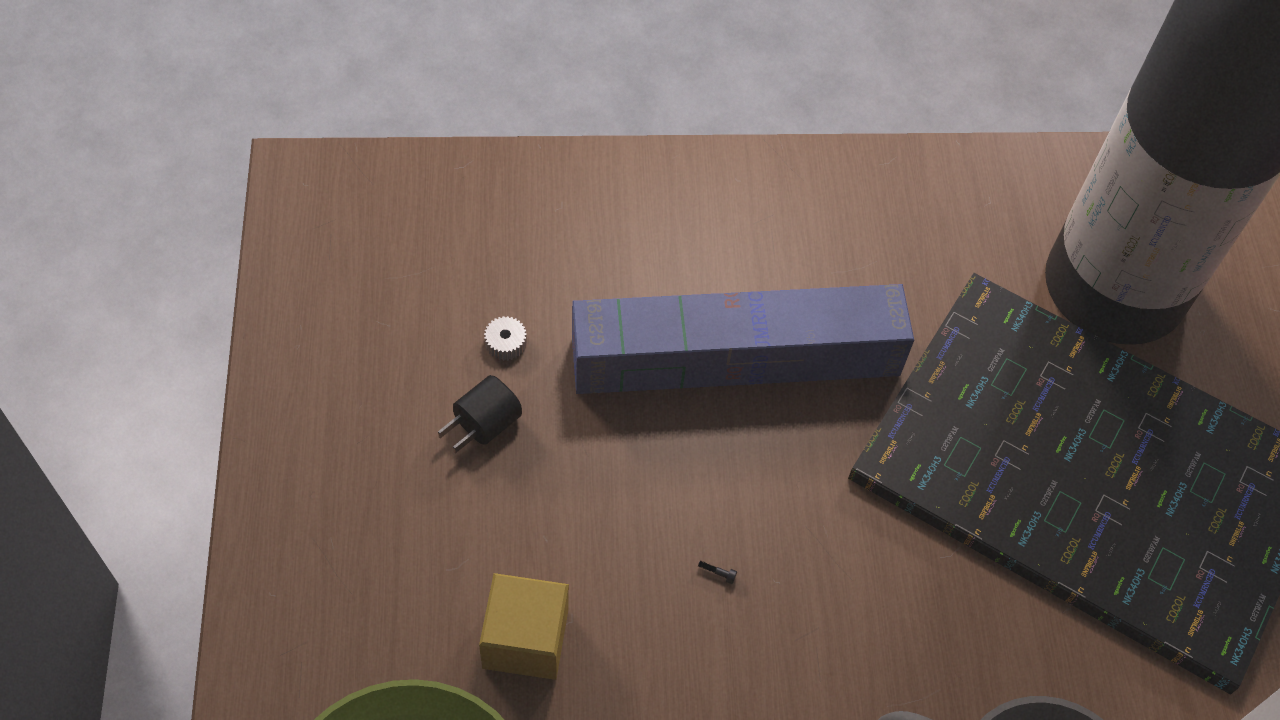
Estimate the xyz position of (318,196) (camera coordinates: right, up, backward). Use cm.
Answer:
(-19.7, 10.0, -93.2)

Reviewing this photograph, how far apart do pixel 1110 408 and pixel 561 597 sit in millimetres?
338

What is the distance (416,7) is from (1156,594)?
57.56 inches

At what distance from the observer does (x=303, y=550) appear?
81.6cm

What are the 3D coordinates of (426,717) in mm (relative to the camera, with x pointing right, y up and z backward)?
(-106, -178, -757)

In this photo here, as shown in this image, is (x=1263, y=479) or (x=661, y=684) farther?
(x=1263, y=479)

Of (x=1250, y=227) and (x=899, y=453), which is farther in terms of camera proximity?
(x=1250, y=227)

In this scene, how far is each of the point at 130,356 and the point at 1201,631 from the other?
4.229 feet

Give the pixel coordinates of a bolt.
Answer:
(719,571)

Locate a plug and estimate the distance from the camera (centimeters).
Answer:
(484, 412), 83.5 centimeters

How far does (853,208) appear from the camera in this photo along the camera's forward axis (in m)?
0.946

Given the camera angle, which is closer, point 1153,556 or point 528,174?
point 1153,556

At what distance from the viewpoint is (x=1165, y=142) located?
2.508 feet

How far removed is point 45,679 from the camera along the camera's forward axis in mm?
1360

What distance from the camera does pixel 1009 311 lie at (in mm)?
898

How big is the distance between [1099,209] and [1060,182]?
0.426 ft

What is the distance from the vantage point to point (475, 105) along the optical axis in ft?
6.363

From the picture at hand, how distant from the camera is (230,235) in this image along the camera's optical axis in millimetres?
1823

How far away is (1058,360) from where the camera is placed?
882 mm
